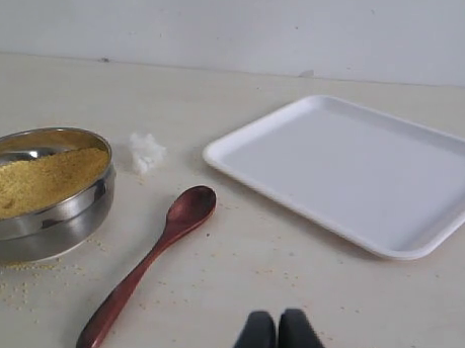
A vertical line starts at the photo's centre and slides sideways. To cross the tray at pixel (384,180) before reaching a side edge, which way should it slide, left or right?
right
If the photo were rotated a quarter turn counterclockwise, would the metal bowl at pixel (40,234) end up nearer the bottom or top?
bottom
